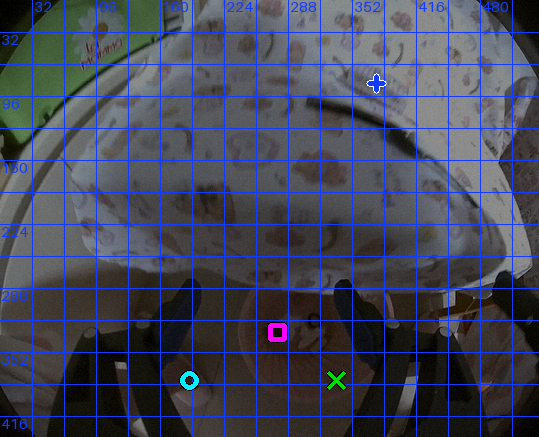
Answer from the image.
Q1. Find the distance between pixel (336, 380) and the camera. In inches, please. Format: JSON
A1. {"estimate_in": 10.3}

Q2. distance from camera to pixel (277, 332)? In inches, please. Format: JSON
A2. {"estimate_in": 17.2}

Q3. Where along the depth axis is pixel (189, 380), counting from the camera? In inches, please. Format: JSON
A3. {"estimate_in": 13.4}

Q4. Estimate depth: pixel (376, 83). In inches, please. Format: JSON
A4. {"estimate_in": 6.1}

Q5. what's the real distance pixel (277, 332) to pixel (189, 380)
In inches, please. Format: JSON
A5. {"estimate_in": 9.3}

